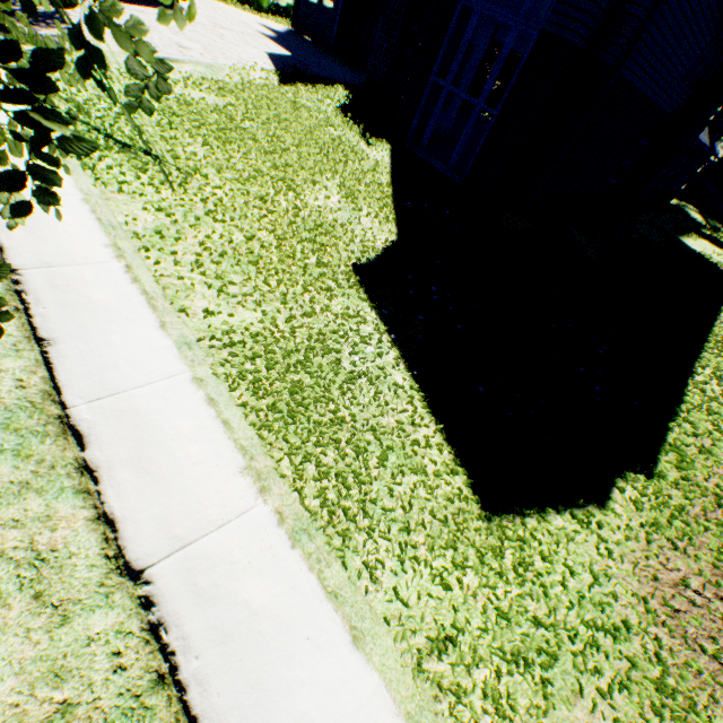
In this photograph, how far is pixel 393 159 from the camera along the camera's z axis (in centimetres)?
1059

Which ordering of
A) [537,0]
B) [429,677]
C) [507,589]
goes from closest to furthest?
[429,677] → [507,589] → [537,0]

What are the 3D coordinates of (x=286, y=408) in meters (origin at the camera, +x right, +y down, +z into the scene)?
(-0.93, 0.58, 4.47)

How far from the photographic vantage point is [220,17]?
16641 millimetres

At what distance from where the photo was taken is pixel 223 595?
293 cm

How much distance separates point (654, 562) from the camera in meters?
4.53

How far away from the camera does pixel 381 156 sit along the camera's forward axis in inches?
424

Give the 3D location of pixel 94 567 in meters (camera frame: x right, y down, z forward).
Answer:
(-2.05, 1.58, 2.77)

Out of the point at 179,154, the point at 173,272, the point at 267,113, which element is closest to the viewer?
the point at 173,272

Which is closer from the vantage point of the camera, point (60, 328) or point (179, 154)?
point (60, 328)

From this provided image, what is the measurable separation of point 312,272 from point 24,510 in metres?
4.94

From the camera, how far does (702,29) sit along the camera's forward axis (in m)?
10.2

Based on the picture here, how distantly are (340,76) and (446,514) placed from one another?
1886 cm

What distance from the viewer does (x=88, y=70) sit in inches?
27.5

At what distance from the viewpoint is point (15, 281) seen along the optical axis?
14.0 feet

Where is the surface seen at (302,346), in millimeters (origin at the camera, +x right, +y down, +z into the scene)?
(-851, -219, 5188)

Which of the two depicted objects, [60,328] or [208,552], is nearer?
[208,552]

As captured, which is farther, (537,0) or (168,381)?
(537,0)

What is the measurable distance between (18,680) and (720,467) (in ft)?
28.0

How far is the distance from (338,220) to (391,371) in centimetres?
424

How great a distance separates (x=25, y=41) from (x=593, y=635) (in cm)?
707

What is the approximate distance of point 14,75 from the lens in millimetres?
1069

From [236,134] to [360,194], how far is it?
141 inches
